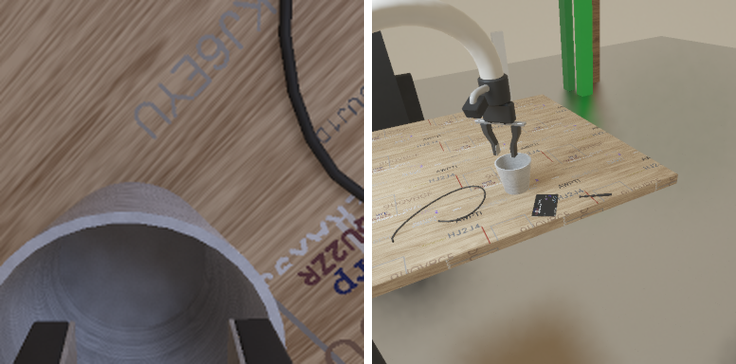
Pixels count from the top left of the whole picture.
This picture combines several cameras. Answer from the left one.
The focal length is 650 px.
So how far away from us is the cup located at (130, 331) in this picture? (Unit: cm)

24.9

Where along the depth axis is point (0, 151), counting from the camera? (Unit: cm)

23.4

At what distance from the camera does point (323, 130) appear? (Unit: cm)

23.9

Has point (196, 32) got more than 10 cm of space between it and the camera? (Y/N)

Y.

